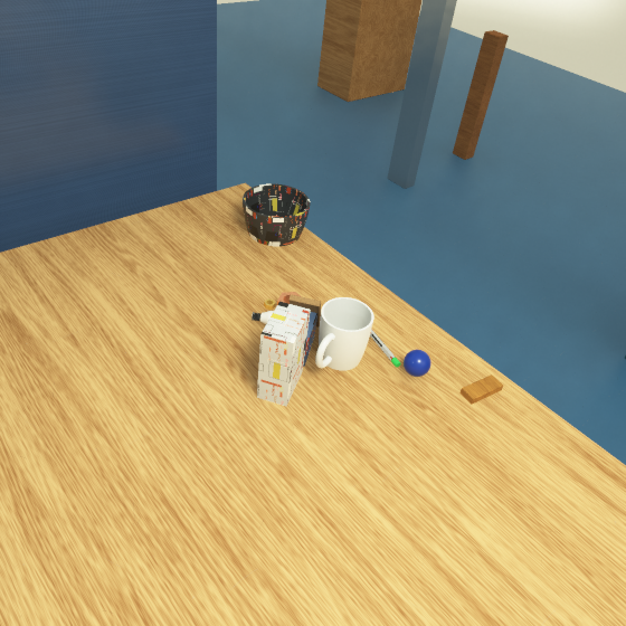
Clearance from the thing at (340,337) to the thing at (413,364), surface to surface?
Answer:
5.8 cm
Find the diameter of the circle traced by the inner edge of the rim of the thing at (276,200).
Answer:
11.4 cm
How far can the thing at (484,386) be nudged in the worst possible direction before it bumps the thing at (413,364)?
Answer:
5.2 cm
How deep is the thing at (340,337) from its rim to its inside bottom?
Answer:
7.5 cm
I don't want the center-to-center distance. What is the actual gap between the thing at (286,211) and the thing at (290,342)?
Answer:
29.4 cm
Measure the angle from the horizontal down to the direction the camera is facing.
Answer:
40 degrees
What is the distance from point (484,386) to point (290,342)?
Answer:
31.1 cm
